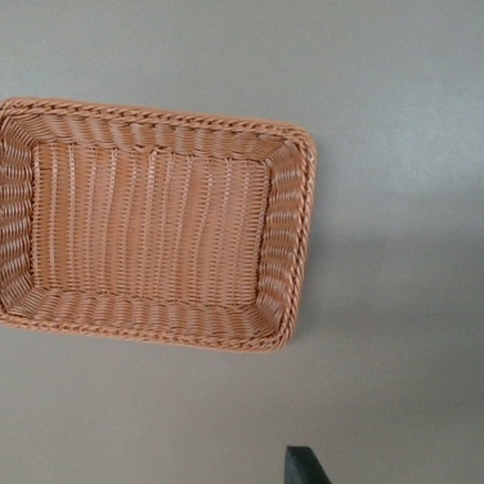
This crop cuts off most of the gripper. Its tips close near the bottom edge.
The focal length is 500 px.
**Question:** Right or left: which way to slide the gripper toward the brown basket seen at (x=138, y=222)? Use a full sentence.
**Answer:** Measured against the claw, the brown basket seen at (x=138, y=222) lies left.

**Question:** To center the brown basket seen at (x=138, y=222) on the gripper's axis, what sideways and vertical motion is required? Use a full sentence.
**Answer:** To line the gripper up with the brown basket seen at (x=138, y=222) in its own frame, it should move 28 millimeters to the left and 98 millimeters up.

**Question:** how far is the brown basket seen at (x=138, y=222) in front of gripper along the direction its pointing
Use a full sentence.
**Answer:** The forward distance from the fingertips along the gripper's axis to the brown basket seen at (x=138, y=222) is 432 millimeters.

